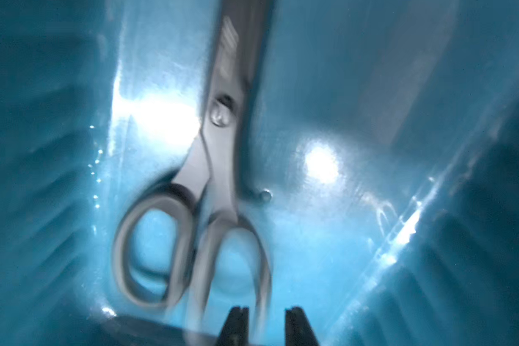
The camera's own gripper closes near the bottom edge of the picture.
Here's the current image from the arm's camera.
Operator: If I'm the end effector, what's the offset to the black-handled scissors from my fingertips? Roughly is fine. Answer in a sentence.
Robot: Move the gripper 2 cm left, 4 cm up and 4 cm forward.
